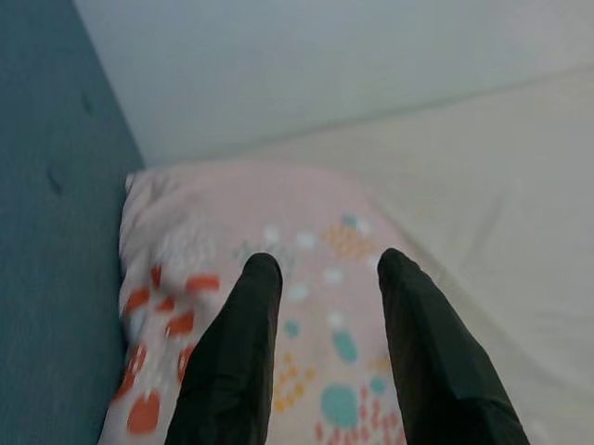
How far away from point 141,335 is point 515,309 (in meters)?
0.450

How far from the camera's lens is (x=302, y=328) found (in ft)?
1.011

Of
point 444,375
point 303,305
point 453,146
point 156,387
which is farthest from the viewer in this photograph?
point 453,146

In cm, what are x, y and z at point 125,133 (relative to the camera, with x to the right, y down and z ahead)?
(-31.0, -16.9, 69.8)

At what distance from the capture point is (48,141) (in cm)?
34.7

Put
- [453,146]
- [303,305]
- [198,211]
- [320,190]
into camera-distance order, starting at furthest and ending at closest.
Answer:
[453,146], [320,190], [198,211], [303,305]

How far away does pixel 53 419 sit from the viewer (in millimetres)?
224

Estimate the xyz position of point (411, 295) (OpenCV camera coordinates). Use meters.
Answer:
(0.025, 0.015, 0.082)

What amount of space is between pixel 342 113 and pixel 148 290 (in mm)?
691

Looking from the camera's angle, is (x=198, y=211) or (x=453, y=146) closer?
(x=198, y=211)

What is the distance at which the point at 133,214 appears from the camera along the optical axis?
18.13 inches

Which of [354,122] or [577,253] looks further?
[354,122]

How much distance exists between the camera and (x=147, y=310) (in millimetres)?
347

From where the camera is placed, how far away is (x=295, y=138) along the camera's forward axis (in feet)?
3.023

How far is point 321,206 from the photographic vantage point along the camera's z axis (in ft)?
1.517

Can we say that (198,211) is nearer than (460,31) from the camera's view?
Yes

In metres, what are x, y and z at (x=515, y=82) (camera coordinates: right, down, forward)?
(0.573, -0.377, 0.994)

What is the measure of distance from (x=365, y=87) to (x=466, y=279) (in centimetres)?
54.1

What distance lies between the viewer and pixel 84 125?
18.66 inches

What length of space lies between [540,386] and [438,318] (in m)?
0.453

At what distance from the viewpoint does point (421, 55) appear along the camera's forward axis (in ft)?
2.911

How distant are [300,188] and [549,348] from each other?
354 millimetres

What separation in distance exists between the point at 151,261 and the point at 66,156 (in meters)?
0.133
